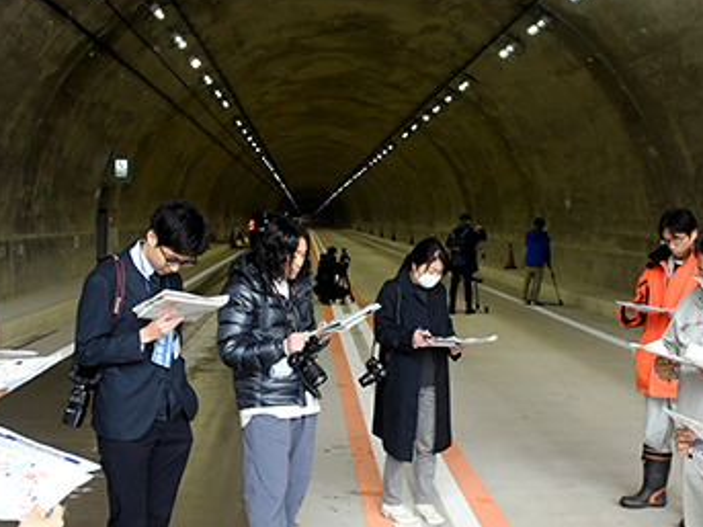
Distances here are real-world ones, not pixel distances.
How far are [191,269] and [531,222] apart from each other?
10359mm

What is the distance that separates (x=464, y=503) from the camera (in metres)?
5.90

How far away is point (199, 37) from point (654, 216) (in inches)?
398

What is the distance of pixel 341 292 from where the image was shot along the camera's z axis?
1696 cm

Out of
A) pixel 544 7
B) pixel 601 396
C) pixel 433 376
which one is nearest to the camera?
pixel 433 376

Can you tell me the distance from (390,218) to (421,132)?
25.3 metres

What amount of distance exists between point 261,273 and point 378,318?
1.38m

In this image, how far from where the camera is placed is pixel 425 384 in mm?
5446

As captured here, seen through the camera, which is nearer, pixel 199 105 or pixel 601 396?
pixel 601 396

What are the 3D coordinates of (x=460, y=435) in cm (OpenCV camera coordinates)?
(96, 152, 773)

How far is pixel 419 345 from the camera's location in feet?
17.3

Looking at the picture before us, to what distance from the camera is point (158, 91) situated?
68.5ft

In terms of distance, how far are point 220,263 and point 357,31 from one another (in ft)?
41.3

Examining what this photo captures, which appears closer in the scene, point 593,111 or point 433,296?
point 433,296

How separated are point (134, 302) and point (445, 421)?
8.01 feet

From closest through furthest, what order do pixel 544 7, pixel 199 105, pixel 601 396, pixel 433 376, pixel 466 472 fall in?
pixel 433 376
pixel 466 472
pixel 601 396
pixel 544 7
pixel 199 105

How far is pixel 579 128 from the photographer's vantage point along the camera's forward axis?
1951cm

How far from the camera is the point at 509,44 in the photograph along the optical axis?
17.9m

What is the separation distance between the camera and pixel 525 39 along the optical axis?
57.6ft

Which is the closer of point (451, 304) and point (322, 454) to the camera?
point (322, 454)

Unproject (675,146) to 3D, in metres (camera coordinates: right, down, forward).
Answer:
(5.84, -2.10, 15.86)

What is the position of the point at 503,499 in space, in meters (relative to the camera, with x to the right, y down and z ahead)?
(1.05, 1.63, 6.03)

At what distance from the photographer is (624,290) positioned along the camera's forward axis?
19265mm
